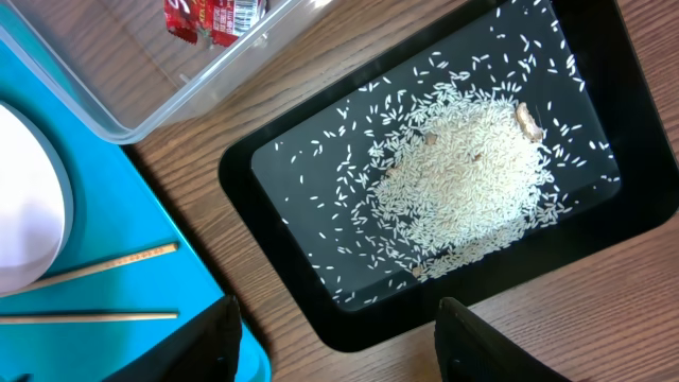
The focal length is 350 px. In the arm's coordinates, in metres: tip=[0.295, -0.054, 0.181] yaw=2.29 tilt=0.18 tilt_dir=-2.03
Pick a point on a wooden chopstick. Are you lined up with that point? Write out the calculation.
Wooden chopstick: pixel (168, 248)
Spot straight below the gripper: (354, 173)
Offset right in the image ≈ -0.165 m
Offset up in the image ≈ -0.073 m
Image right, in the arm's axes = (cos(yaw), sin(yaw)) = (cos(2.29), sin(2.29)) = (-0.659, 0.752)
Image up, in the arm's axes = (-sin(yaw), cos(yaw)) = (-0.752, -0.659)
Move = offset right × image right + offset up × image up = -0.165 × (-0.659, 0.752) + (-0.073) × (-0.752, -0.659) = (0.164, -0.076) m
Goal = tip + move = (0.295, -0.054) + (0.164, -0.076) = (0.459, -0.130) m
Length of the move = √(0.164² + (-0.076)²) = 0.181 m
Lined up (within 0.02 m)? 0.181 ≥ 0.02, so no
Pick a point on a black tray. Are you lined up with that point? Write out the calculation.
Black tray: pixel (628, 208)
Spot straight below the gripper: (354, 173)
Offset right in the image ≈ 0.208 m
Offset up in the image ≈ -0.020 m
Image right, in the arm's axes = (cos(yaw), sin(yaw)) = (cos(2.29), sin(2.29)) = (-0.659, 0.752)
Image up, in the arm's axes = (-sin(yaw), cos(yaw)) = (-0.752, -0.659)
Move = offset right × image right + offset up × image up = 0.208 × (-0.659, 0.752) + (-0.020) × (-0.752, -0.659) = (-0.122, 0.170) m
Goal = tip + move = (0.295, -0.054) + (-0.122, 0.170) = (0.173, 0.116) m
Length of the move = √((-0.122)² + 0.170²) = 0.209 m
Lined up (within 0.02 m)? 0.209 ≥ 0.02, so no
